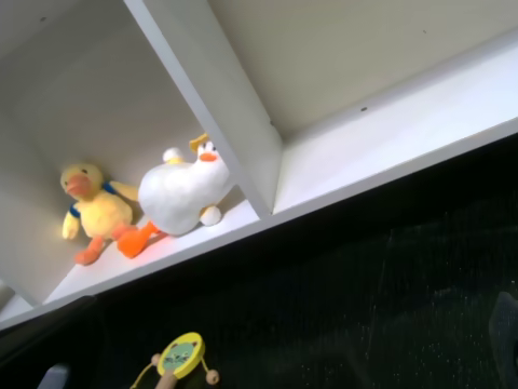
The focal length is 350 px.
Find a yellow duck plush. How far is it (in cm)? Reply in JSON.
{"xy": [99, 211], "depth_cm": 47.2}
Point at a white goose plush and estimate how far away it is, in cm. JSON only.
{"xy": [183, 188], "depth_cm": 35.1}
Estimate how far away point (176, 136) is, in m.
0.47
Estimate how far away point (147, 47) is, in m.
0.42
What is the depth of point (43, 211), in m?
0.48
